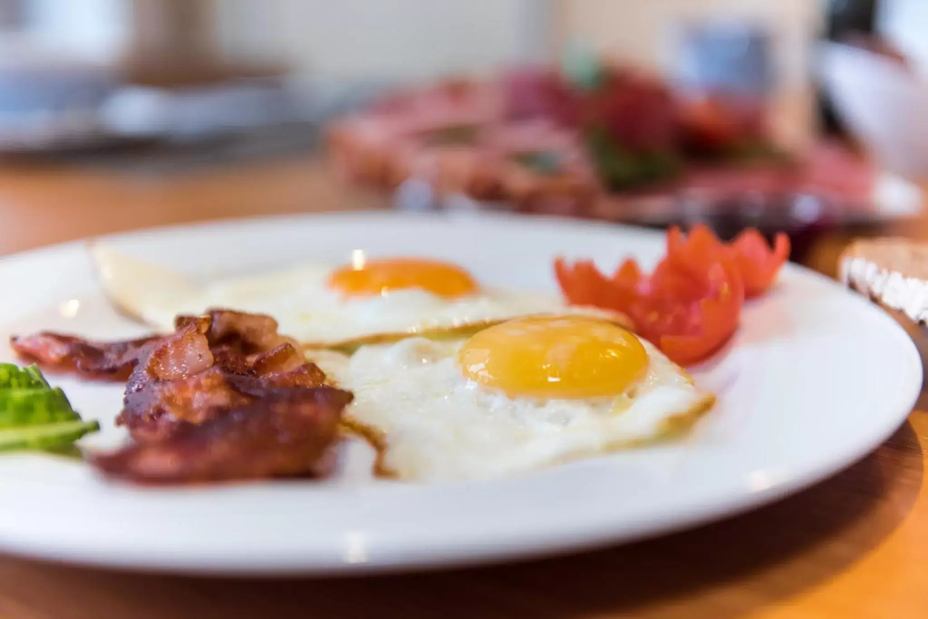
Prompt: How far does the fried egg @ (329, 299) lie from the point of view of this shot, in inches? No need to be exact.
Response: ~15 in

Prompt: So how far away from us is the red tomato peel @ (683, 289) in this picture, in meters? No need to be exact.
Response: ~0.37 m

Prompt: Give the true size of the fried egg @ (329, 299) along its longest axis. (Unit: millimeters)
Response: ~145 mm

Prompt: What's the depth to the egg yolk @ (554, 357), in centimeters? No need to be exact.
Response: ~31 cm

